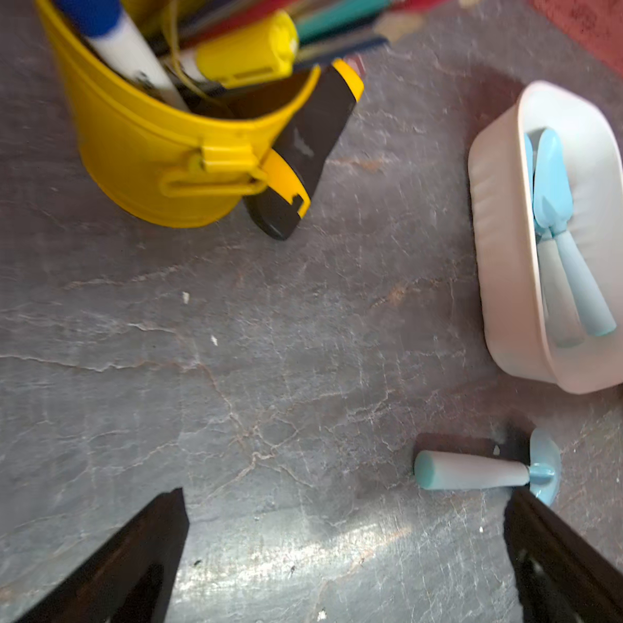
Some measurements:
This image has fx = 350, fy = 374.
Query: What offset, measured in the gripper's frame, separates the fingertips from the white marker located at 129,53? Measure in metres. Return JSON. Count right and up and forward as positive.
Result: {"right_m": -0.067, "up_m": 0.106, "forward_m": 0.071}
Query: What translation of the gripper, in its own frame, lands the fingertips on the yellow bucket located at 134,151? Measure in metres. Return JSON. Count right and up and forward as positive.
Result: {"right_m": -0.079, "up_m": 0.078, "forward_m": 0.081}
